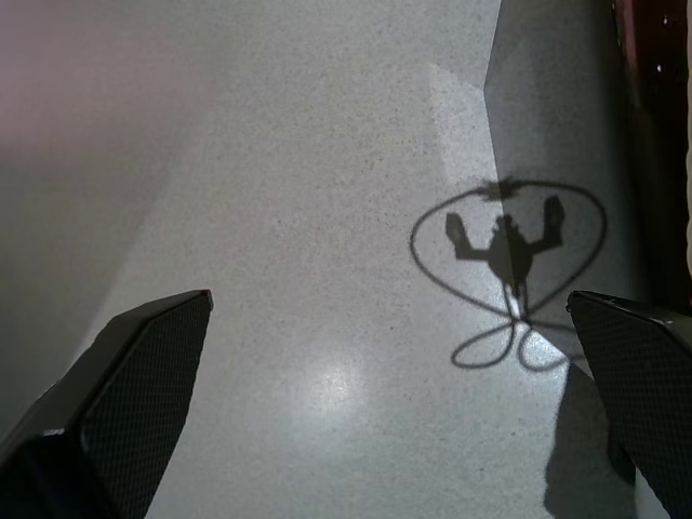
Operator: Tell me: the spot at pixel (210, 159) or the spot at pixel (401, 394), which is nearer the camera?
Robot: the spot at pixel (401, 394)
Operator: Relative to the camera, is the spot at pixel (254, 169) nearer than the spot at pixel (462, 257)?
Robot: no
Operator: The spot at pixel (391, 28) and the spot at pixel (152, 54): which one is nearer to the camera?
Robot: the spot at pixel (391, 28)
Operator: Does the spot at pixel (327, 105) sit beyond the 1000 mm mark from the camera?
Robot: no
